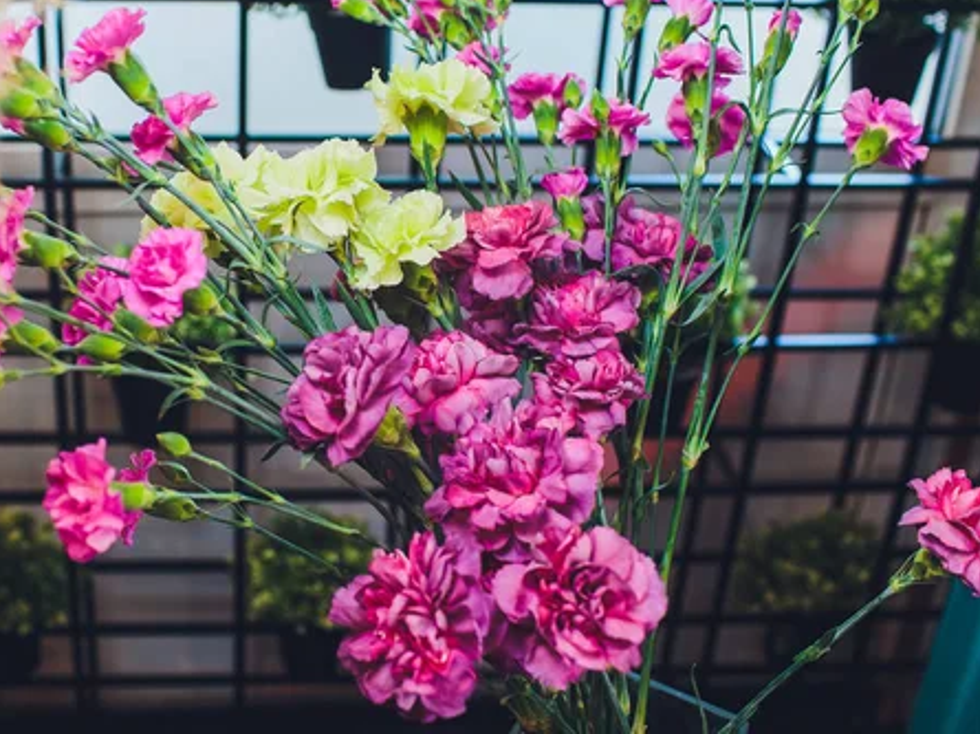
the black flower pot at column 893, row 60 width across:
0.1 metres
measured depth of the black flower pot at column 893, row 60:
2.1 metres
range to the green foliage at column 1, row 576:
2.3 metres
